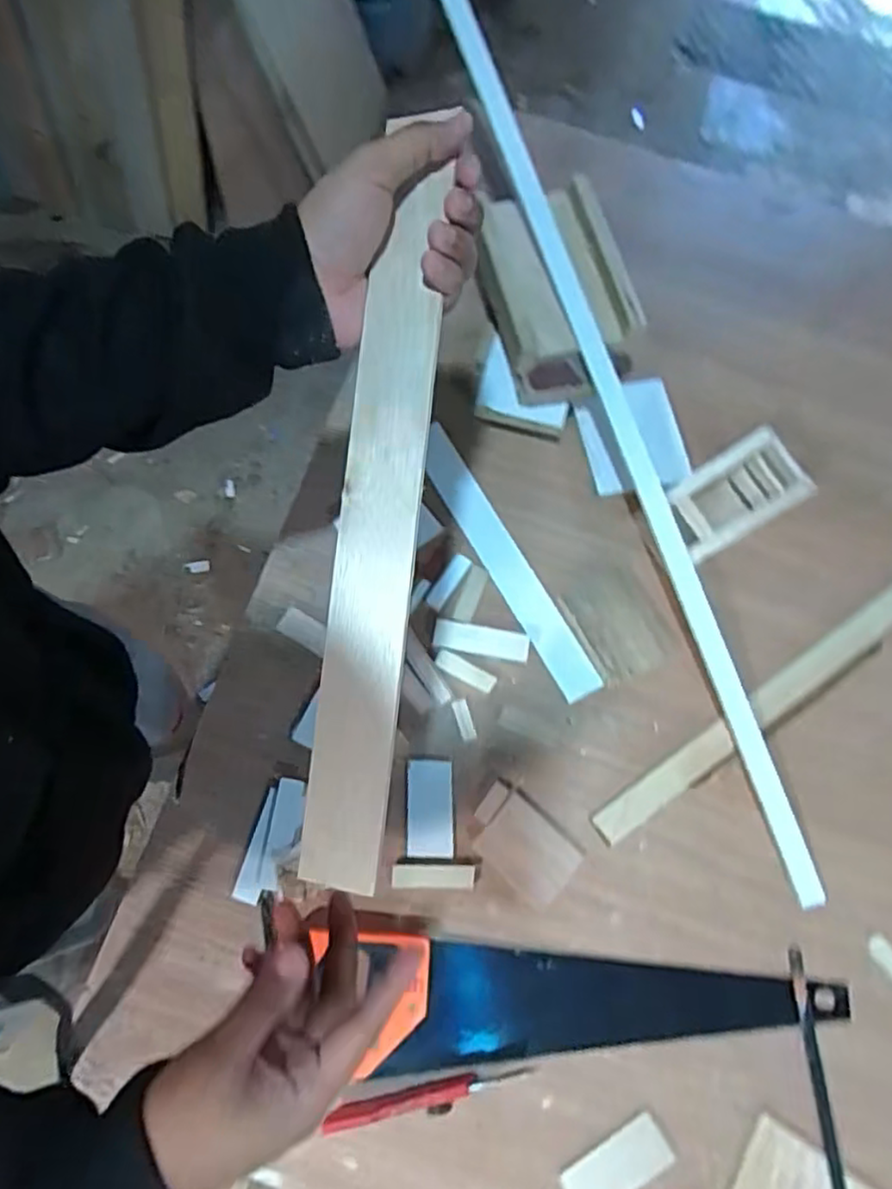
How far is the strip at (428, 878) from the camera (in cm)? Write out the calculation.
Endpoints: (390, 876), (476, 876)
Actual size ≈ 7.9 cm
Size in pixels = 476 - 390 = 86 px
Focal length ≈ 690 px
Depth = focal length * actual size / size in pixels = 690 * 7.9 / 86 = 63.4 cm
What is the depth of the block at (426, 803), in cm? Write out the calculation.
Endpoints: (431, 758), (429, 860)
Actual size ≈ 9.8 cm
Size in pixels = sqrt((431 - 429)^2 + (860 - 758)^2) = 102 px
Depth = focal length * actual size / size in pixels = 690 * 9.8 / 102 = 66.3 cm
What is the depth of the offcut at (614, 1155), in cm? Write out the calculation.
Endpoints: (561, 1188), (655, 1119)
Actual size ≈ 9.9 cm
Size in pixels = sqrt((655 - 561)^2 + (1188 - 1119)^2) = 117 px
Depth = focal length * actual size / size in pixels = 690 * 9.9 / 117 = 58.4 cm
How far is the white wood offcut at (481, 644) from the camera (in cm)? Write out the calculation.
Endpoints: (433, 632), (529, 649)
Actual size ≈ 9.8 cm
Size in pixels = sqrt((529 - 433)^2 + (649 - 632)^2) = 97 px
Depth = focal length * actual size / size in pixels = 690 * 9.8 / 97 = 69.7 cm
